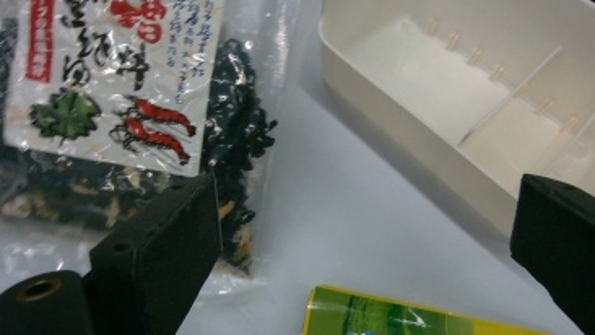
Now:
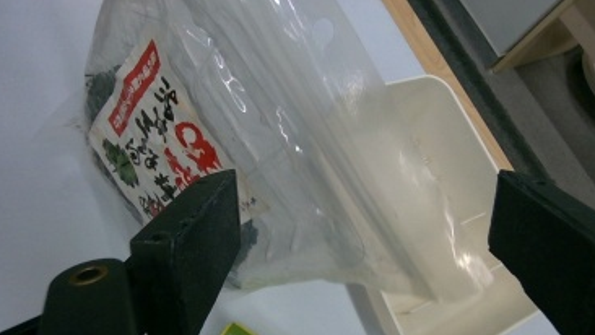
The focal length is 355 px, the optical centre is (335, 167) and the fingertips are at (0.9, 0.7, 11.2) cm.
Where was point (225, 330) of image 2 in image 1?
[311, 298]
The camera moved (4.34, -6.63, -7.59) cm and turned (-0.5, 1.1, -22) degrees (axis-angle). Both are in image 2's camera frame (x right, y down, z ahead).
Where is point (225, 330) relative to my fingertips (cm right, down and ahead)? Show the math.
Same point in image 1: (311, 298)
Lens distortion: small
Without the rotation = (311, 298) rotated by (0.5, -1.1, 22) degrees = (258, 275)
Parallax in y = 275 - 330 = -55 px
Pixels from centre = 275 - 167 = 108 px
Depth = (focal length * move down - pixels from centre * move ahead) / parallax = (355 * (-6.63) - 108 * (-7.59)) / (-55) = (-2353.65 - (-819.72)) / (-55) = -1533.93 / (-55) = 27.9 cm
Right of the camera: about -8.7 cm
Down from the camera: about 13.0 cm
From the fingertips = (right, down, depth) - fingertips = (-8.7, 13.0, 27.9) - (0.9, 0.7, 11.2) = (-9.6, 12.3, 16.7) cm
Would closing now pinch that exact spot? no
